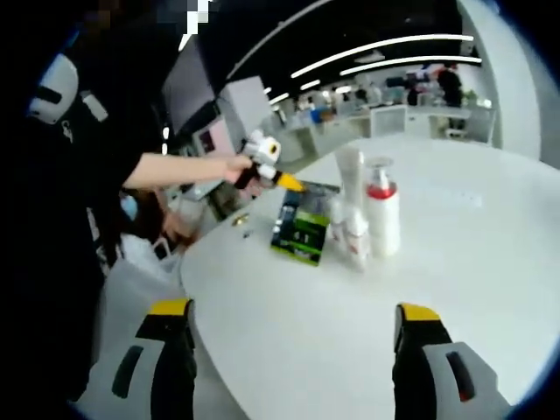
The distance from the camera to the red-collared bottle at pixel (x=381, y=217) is 24.6 cm.
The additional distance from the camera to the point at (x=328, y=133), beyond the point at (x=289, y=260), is 229.7 cm.
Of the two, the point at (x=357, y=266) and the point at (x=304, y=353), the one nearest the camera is the point at (x=304, y=353).
